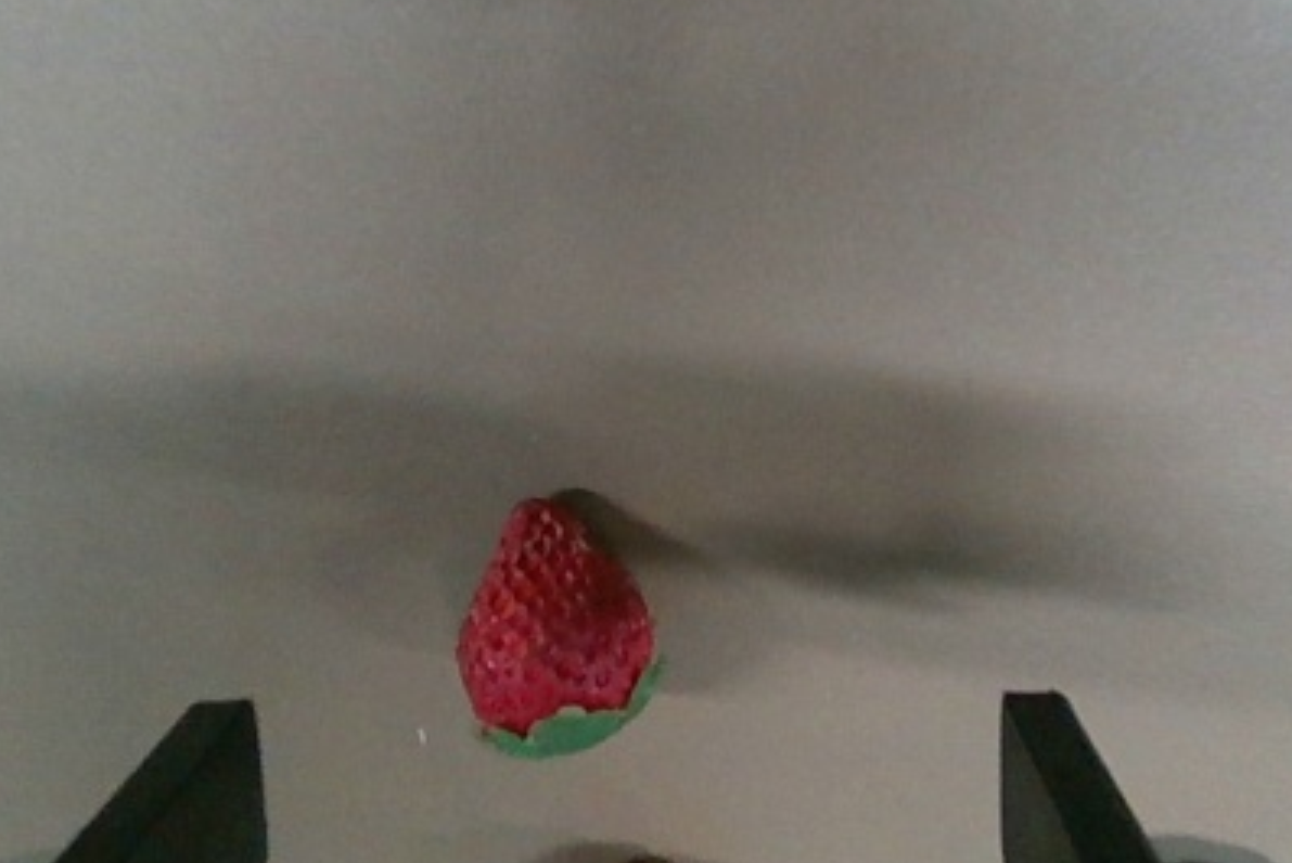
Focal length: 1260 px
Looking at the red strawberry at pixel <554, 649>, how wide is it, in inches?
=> roughly 1.1 inches
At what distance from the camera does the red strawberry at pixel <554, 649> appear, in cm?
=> roughly 18.5 centimetres
